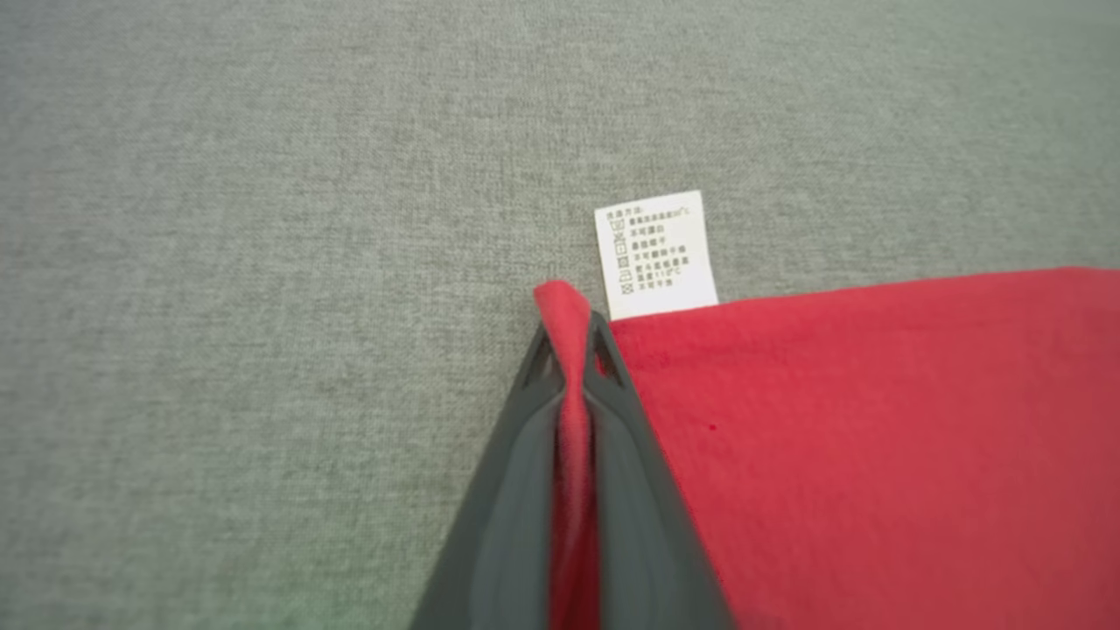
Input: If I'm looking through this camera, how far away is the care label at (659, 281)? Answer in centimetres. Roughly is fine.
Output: 10 cm
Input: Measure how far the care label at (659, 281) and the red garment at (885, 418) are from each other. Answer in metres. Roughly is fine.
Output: 0.06 m
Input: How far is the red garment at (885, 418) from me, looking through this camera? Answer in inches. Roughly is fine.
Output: 4 in
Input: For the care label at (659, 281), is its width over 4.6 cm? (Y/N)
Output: N
